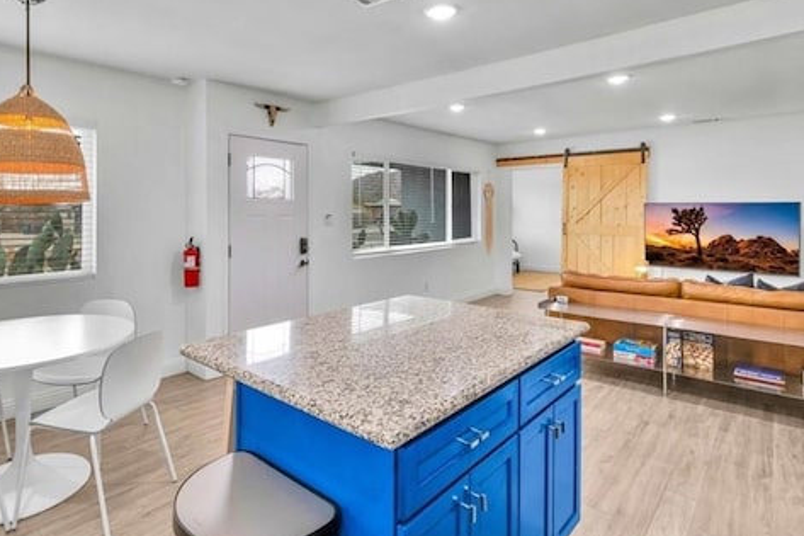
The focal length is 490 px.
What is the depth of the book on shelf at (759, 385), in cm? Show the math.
Edges: (733, 382), (786, 388)
True size ≈ 35.0 cm
Size in pixels = √((786 - 733)² + (388 - 382)²) = 53 px
Distance from the camera = focal length × true size / size in pixels = 490 × 35.0 / 53 = 323.6 cm
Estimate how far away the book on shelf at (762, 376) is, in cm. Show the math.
Edges: (733, 370), (786, 379)
True size ≈ 36.2 cm
Size in pixels = √((786 - 733)² + (379 - 370)²) = 54 px
Distance from the camera = focal length × true size / size in pixels = 490 × 36.2 / 54 = 328.5 cm
